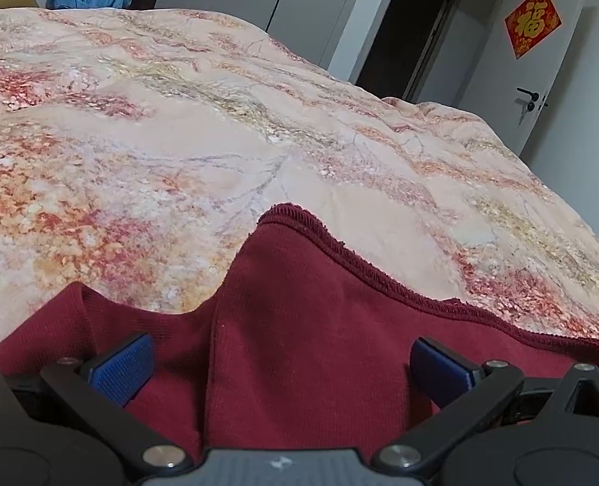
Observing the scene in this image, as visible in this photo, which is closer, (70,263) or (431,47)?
(70,263)

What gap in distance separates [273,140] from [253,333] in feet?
0.996

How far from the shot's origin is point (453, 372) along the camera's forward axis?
0.106 metres

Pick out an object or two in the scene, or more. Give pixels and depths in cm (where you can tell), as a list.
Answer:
- floral peach bedspread (116, 149): 24.1 cm
- dark red garment (305, 322)

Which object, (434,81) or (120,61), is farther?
(434,81)

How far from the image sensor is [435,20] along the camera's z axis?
3.643m

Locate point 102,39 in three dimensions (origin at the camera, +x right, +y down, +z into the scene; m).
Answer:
(-0.351, -0.366, 0.592)

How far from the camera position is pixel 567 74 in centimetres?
206.9

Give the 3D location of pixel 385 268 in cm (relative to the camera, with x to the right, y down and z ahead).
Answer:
(5.7, 1.7, 26.5)

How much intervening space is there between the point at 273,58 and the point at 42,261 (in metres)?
1.309

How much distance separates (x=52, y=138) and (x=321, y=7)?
8.745 feet

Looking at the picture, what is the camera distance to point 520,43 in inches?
81.76

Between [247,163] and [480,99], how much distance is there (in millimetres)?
2648

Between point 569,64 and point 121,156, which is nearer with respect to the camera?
point 121,156

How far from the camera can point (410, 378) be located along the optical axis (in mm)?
135

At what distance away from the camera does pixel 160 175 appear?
0.789ft

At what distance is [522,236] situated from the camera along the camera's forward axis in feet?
1.558

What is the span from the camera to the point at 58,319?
0.108 m
